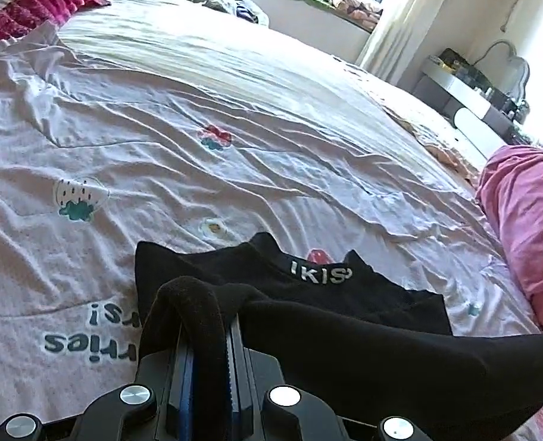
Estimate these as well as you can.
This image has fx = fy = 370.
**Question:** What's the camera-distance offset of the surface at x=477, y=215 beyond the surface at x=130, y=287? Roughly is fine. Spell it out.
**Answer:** Fifty-seven centimetres.

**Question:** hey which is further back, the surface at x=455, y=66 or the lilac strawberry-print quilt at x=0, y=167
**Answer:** The surface at x=455, y=66.

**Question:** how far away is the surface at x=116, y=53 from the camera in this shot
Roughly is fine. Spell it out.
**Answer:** Sixty-seven centimetres.

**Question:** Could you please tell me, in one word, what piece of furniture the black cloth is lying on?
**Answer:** Bed

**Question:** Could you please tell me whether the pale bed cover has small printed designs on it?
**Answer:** Yes, it does.

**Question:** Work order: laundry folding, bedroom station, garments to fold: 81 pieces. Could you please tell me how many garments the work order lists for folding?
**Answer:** The work order lists 81 pieces for folding.

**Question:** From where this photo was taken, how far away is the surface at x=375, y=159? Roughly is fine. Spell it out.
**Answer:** Seventy-six centimetres.

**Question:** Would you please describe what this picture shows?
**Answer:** A black gripper reaches over a dark piece of fabric lying on a bed with a pale, wrinkled, printed cover, with pink patterned fabric at the right edge.

